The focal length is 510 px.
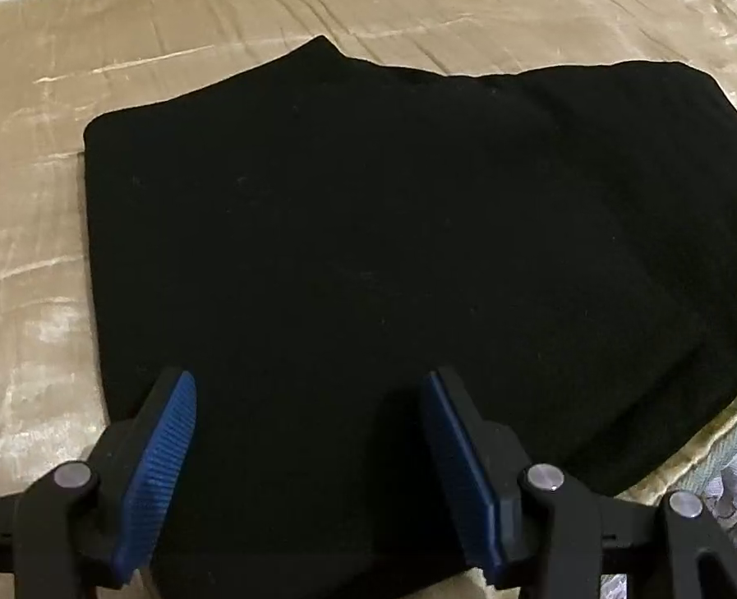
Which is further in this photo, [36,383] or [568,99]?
[568,99]

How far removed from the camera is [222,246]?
0.496 feet

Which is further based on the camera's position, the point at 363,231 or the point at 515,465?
the point at 363,231

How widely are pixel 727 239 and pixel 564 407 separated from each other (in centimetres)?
13.8

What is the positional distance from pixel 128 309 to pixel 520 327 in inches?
4.65

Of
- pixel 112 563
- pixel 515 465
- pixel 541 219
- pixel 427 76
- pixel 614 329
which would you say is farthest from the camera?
pixel 427 76

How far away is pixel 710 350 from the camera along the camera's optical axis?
0.16 meters

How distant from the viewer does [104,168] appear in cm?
16.4

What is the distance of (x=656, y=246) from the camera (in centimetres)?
18.7

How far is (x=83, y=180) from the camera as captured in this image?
0.560ft

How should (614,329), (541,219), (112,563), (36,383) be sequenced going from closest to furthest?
(112,563)
(36,383)
(614,329)
(541,219)

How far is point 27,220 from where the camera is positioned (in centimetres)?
15.3

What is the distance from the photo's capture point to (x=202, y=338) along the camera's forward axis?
0.13 metres

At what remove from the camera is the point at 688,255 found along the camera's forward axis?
0.19 metres

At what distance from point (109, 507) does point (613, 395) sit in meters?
0.14

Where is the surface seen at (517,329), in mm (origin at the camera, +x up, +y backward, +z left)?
(-10, -153, -46)

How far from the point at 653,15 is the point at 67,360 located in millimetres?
620

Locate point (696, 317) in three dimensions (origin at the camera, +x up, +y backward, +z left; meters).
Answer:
(-0.011, -0.168, -0.130)

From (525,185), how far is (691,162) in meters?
0.12

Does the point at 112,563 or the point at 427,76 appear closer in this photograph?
the point at 112,563

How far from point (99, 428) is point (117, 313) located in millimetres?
34

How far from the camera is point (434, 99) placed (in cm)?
21.7

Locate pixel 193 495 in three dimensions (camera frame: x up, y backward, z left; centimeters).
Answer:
(-4.8, -10.9, 4.0)
